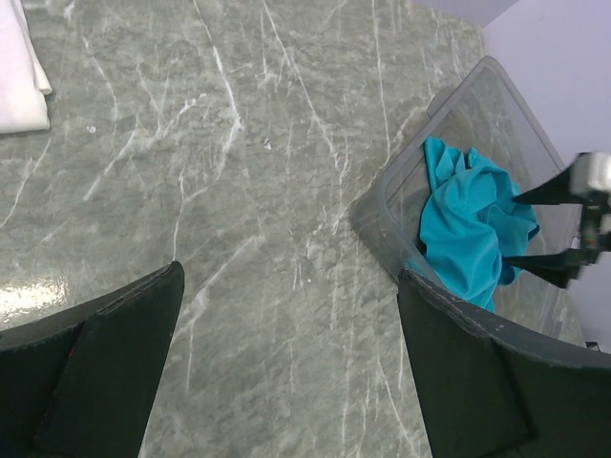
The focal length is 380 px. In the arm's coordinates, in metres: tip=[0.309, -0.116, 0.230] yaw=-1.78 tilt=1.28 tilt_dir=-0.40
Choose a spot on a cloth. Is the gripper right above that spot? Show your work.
Cloth: at (24, 83)
Going straight down, the gripper lands at: (166, 322)
Offset right in the picture ≈ -0.139 m
Offset up in the picture ≈ 0.171 m
Picture right, in the arm's axes = (cos(yaw), sin(yaw)) = (cos(-1.78), sin(-1.78)) = (-0.208, -0.978)
Picture up, in the arm's axes = (-sin(yaw), cos(yaw)) = (0.978, -0.208)
Move = offset right × picture right + offset up × picture up = -0.139 × (-0.208, -0.978) + 0.171 × (0.978, -0.208) = (0.196, 0.100) m
New position = tip + move = (0.309, -0.116) + (0.196, 0.100) = (0.505, -0.016) m
Length of the move = √(0.196² + 0.100²) = 0.220 m
Lined up (within 0.02 m)? 0.220 ≥ 0.02, so no
